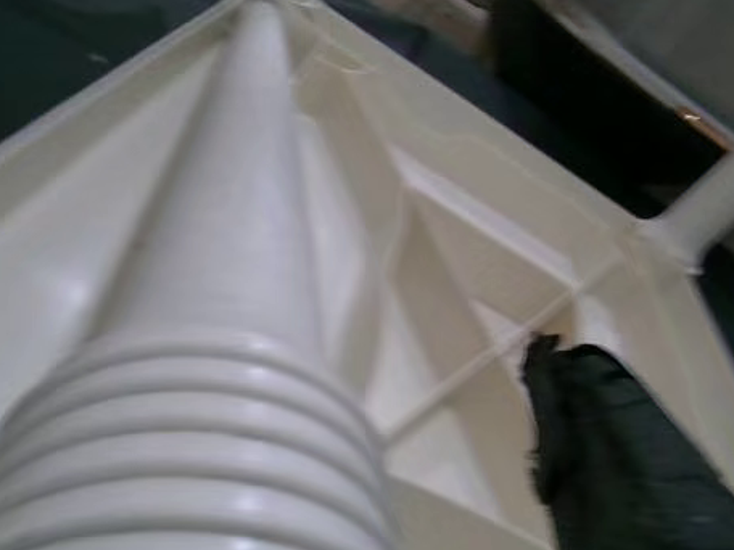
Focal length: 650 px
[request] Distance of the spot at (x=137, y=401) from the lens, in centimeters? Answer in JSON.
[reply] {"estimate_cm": 7.2}
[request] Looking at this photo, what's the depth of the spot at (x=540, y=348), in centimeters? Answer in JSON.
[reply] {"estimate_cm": 10.5}
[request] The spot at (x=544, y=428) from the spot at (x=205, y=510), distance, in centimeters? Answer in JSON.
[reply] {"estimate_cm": 5.0}
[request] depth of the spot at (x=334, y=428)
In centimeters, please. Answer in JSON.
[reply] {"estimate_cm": 7.8}
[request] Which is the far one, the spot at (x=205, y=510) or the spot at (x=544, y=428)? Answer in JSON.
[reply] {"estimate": "spot at (x=544, y=428)"}
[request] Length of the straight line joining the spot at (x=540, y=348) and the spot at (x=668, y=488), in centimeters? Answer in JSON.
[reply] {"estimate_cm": 3.8}
